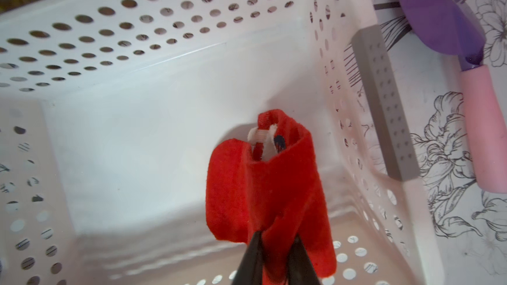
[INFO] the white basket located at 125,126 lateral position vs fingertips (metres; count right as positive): -0.145
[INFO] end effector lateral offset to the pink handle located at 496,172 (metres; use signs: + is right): +0.182
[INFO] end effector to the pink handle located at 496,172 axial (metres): 0.069
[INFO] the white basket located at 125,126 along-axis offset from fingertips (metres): 0.107
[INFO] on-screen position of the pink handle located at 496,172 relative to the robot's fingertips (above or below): above
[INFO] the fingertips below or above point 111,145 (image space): below
